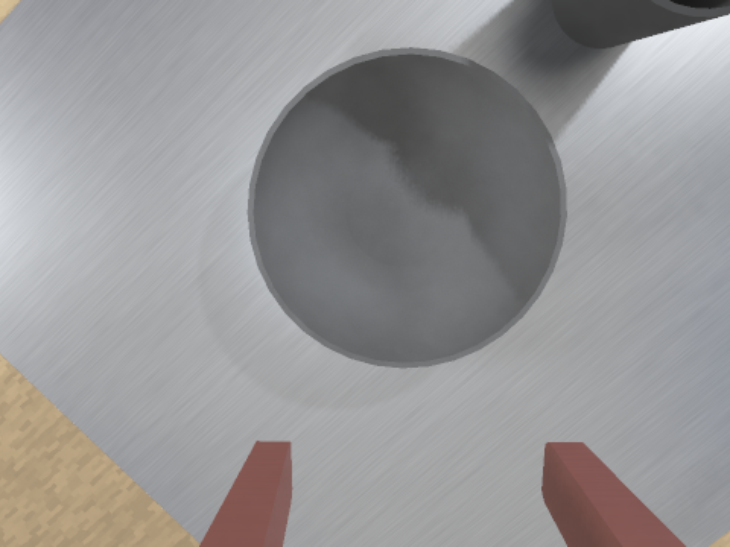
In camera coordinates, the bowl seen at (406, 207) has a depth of 31 centimeters.
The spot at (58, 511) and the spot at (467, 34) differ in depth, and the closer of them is the spot at (467, 34).
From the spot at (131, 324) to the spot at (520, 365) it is 23 centimeters.
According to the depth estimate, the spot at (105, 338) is 32 centimeters from the camera.
